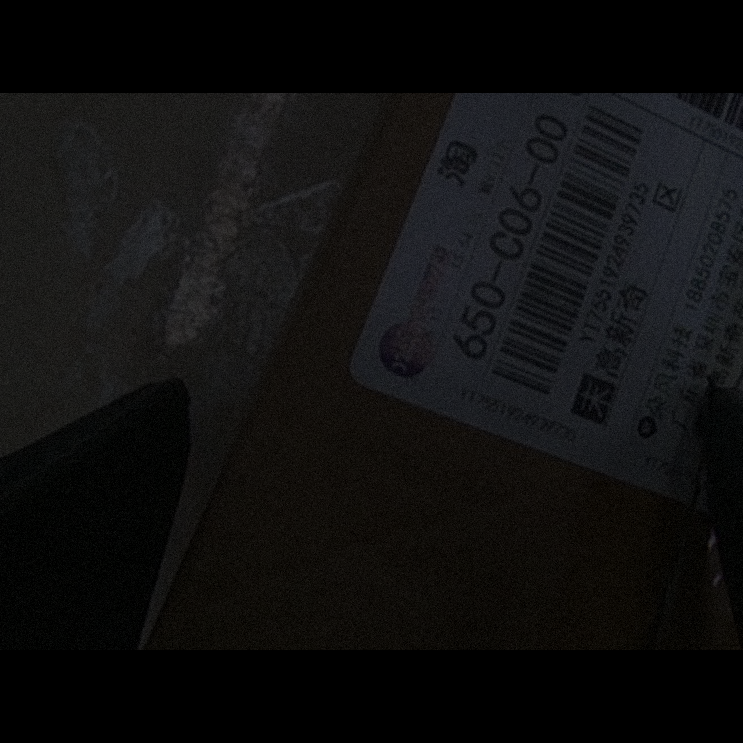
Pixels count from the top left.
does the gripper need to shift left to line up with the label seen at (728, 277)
no
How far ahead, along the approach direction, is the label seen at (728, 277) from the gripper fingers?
approx. 1.7 centimetres
